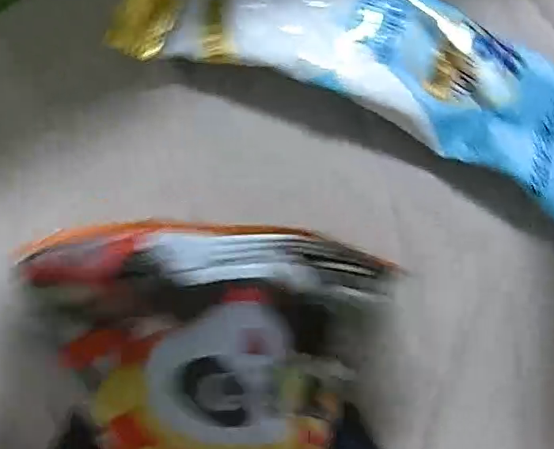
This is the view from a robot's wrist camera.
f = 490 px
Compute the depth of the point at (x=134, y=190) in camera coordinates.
10.9 centimeters
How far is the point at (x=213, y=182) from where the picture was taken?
10.9 centimeters
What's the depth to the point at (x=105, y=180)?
10.9 centimeters
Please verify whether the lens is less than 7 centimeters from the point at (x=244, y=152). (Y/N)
N
